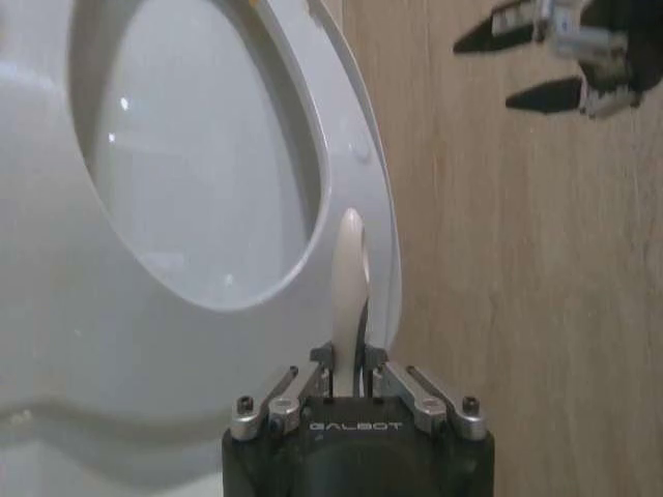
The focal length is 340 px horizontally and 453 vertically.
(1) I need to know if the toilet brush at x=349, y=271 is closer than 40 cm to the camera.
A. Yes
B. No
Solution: A
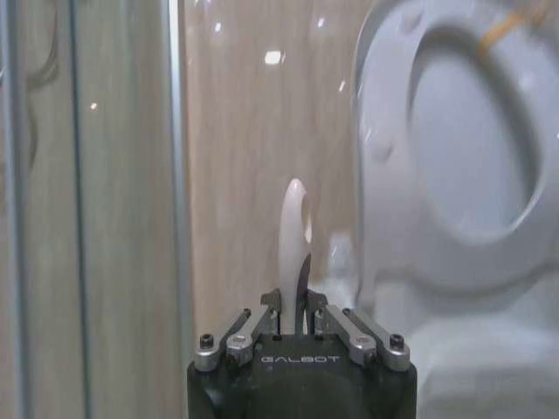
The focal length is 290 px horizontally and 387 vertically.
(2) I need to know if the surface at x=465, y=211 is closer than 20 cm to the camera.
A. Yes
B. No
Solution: B
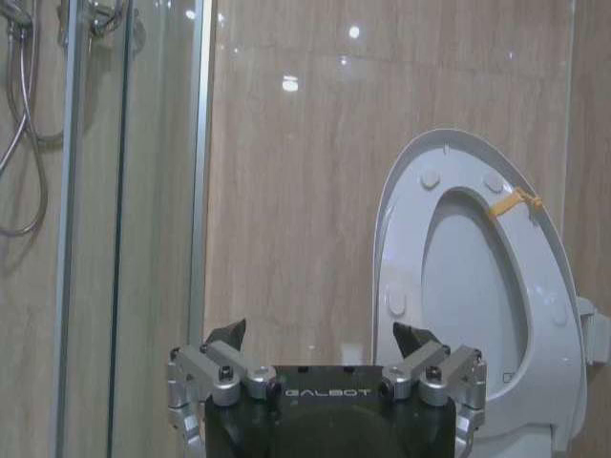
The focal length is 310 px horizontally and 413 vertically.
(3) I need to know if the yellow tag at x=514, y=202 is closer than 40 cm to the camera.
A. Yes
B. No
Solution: B
